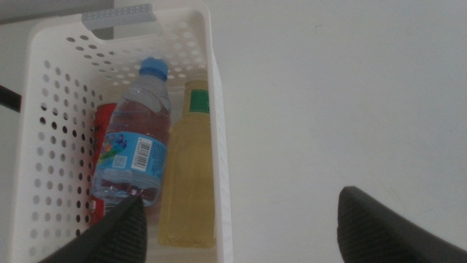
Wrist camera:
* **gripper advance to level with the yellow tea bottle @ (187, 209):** 0.193 m
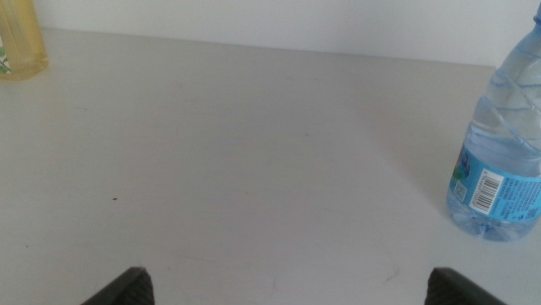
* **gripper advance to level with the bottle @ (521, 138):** 0.174 m
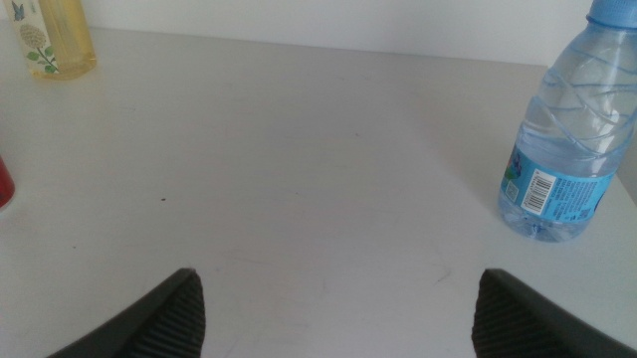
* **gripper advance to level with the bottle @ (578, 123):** 0.173 m
